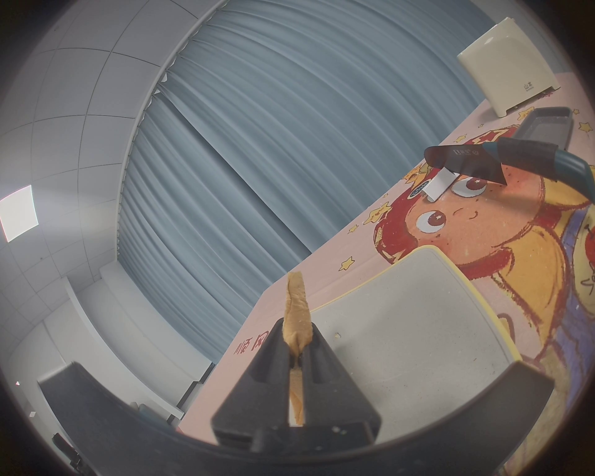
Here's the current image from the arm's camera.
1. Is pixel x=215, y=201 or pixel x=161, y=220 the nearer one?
Pixel x=215, y=201.
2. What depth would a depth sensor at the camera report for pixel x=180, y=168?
Approximately 112.1 cm.
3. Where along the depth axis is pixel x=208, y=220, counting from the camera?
Approximately 122.2 cm.
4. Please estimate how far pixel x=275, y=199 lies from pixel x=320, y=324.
Approximately 90.9 cm.
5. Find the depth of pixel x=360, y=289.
Approximately 20.4 cm.
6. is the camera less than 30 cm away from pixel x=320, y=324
Yes.
